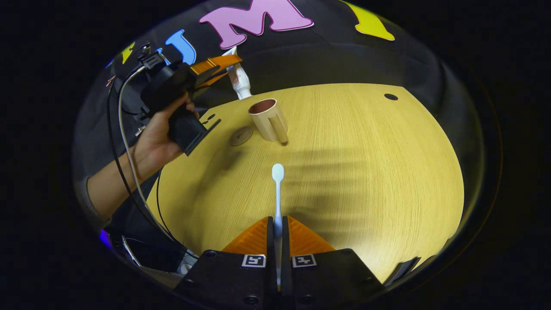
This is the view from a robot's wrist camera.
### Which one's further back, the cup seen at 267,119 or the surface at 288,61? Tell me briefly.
the surface at 288,61

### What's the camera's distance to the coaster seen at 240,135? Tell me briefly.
Around 43.9 centimeters.

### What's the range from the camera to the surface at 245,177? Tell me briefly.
The surface at 245,177 sits about 32.0 centimeters away.

